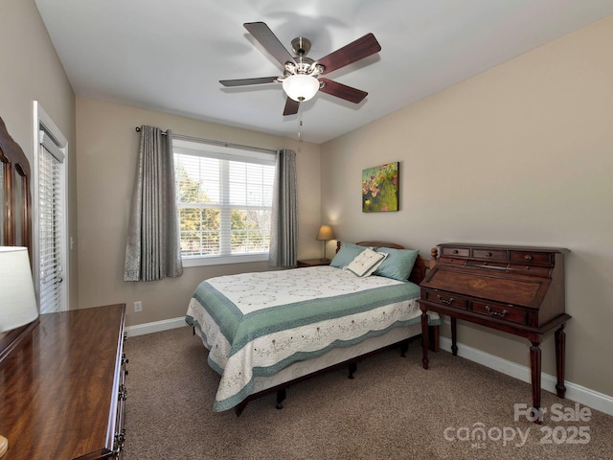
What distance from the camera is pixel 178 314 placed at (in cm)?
356

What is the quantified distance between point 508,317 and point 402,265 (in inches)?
43.6

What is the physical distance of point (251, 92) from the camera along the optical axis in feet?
9.49

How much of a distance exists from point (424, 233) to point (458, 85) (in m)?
1.52

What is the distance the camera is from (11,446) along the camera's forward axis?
2.05ft

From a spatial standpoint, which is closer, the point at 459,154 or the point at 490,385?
the point at 490,385

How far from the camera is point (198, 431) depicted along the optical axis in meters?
1.79

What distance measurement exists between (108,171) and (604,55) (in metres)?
4.50

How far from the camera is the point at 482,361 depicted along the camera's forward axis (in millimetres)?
2613

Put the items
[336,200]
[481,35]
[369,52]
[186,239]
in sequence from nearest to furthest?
[369,52] < [481,35] < [186,239] < [336,200]

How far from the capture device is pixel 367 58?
231 cm

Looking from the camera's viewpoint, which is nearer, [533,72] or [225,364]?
[225,364]

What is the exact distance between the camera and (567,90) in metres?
2.10

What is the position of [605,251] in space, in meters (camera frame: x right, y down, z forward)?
(2.08, 0.15, 1.94)

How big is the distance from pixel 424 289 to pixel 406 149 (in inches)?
67.6

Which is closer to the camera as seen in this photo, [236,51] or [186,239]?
[236,51]

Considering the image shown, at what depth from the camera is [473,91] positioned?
8.72ft

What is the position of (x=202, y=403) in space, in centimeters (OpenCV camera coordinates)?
(-77, 128, 206)

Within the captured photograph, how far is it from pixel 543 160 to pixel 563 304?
1122 millimetres

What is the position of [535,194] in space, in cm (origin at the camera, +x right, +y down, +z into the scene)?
(186, -29, 227)

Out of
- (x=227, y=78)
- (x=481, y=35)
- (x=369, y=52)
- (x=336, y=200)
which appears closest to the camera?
(x=369, y=52)

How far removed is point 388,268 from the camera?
3.01m

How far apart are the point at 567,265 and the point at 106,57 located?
13.2 ft
